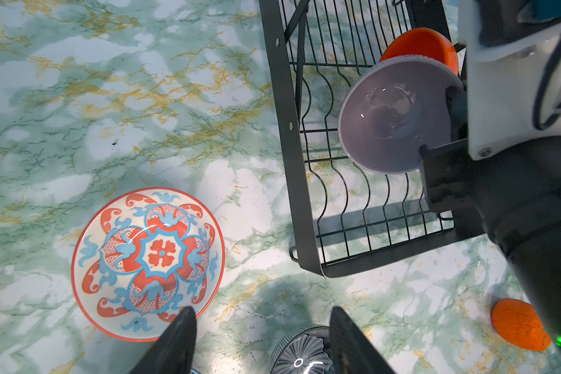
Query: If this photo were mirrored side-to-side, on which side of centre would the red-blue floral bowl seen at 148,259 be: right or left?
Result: right
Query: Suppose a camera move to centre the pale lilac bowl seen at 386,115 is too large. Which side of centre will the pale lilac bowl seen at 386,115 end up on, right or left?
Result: left
